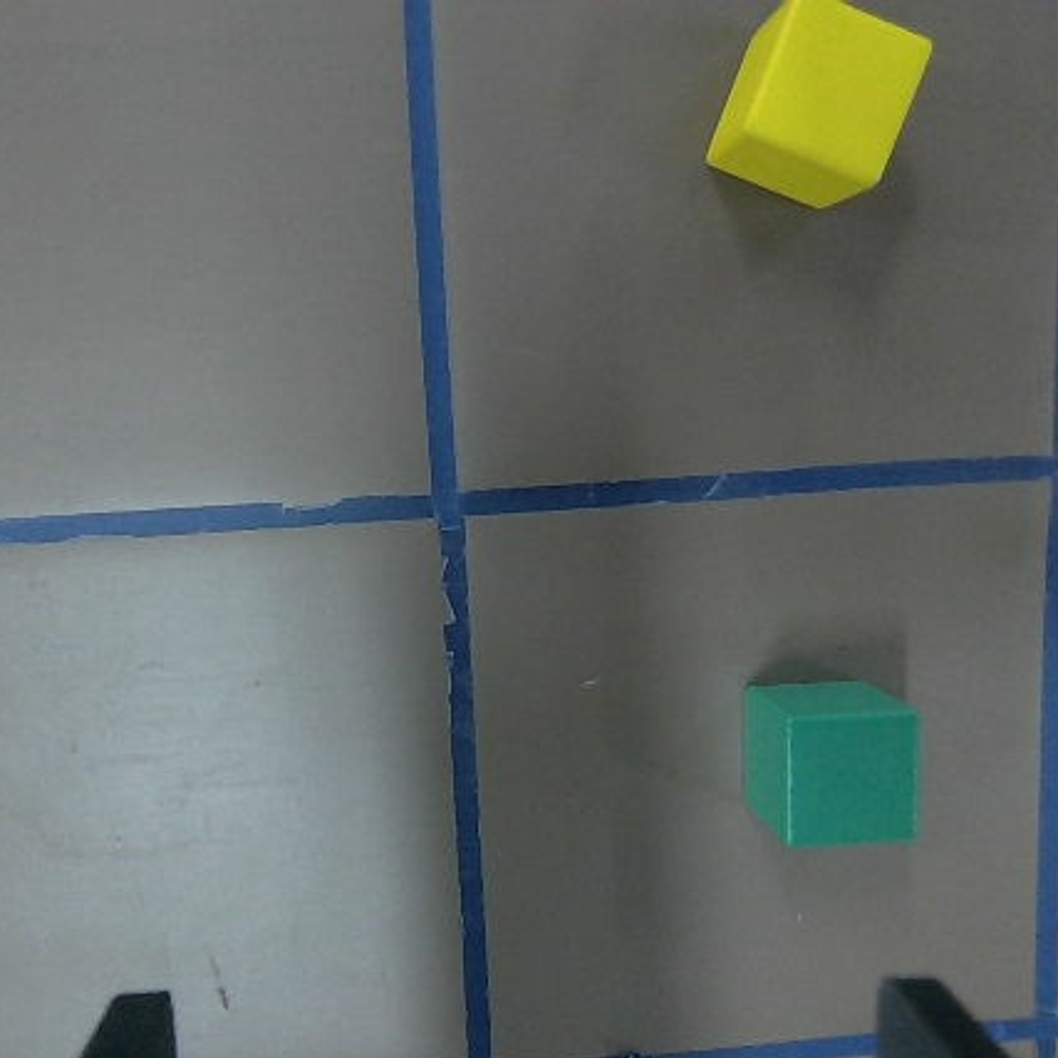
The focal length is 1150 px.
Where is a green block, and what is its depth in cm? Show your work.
Location: (831, 744)
Edge pixels: (744, 764), (918, 764)
Size in the image = 918 − 744 = 174 px
Real size ≈ 6.4 cm
Distance from the camera = focal length × real size ÷ size in the image = 1150 × 6.4 ÷ 174 = 42.3 cm
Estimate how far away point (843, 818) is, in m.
0.41
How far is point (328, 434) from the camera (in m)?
0.43
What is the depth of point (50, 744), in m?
0.45
